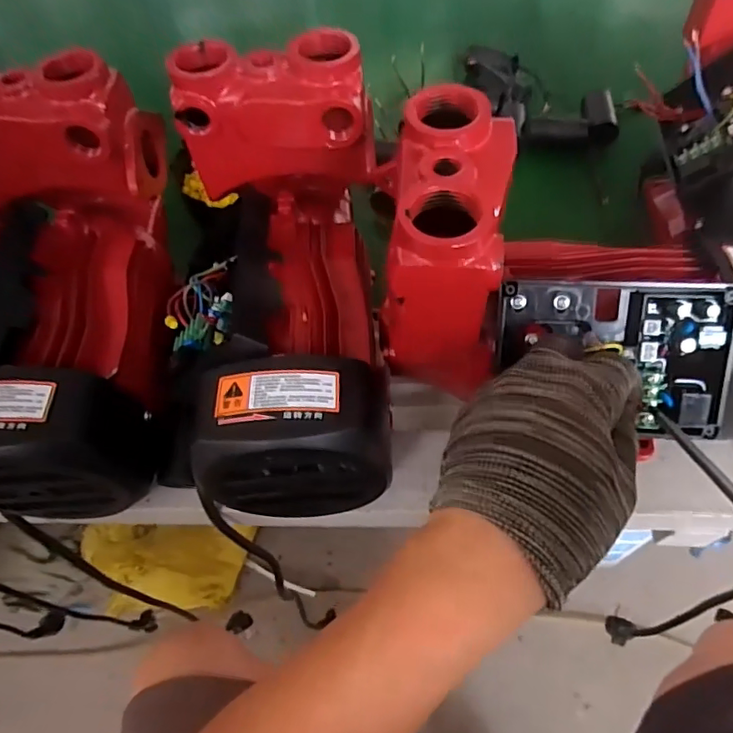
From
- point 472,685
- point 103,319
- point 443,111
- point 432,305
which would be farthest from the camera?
point 472,685

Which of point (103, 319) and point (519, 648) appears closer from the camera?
point (103, 319)

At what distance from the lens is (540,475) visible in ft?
0.719

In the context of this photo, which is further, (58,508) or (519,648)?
(519,648)

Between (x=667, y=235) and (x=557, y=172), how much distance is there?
12.3cm

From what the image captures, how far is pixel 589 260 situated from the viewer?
1.078 feet

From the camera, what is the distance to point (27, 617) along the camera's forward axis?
1019 millimetres

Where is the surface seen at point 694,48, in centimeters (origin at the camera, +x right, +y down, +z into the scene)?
(23.7, -23.0, 38.4)

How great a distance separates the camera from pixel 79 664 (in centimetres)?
117.0

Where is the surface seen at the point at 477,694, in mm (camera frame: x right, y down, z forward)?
(188, 551, 892)

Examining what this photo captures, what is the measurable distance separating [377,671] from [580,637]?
2.966 feet

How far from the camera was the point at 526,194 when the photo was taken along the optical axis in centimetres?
51.2

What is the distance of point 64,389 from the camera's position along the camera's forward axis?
0.993 ft

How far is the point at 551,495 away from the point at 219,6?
196.3 centimetres

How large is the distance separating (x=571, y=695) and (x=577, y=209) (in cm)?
83.0

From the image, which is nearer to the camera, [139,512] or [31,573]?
[139,512]

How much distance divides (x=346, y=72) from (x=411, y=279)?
0.493 ft

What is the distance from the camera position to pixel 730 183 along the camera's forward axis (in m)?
0.373

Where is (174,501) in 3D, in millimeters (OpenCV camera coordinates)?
(-151, 106, 417)

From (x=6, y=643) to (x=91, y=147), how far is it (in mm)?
1249

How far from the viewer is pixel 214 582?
1.014 metres

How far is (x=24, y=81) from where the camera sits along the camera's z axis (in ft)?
1.026

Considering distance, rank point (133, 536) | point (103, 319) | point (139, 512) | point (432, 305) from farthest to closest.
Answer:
point (133, 536) → point (139, 512) → point (103, 319) → point (432, 305)
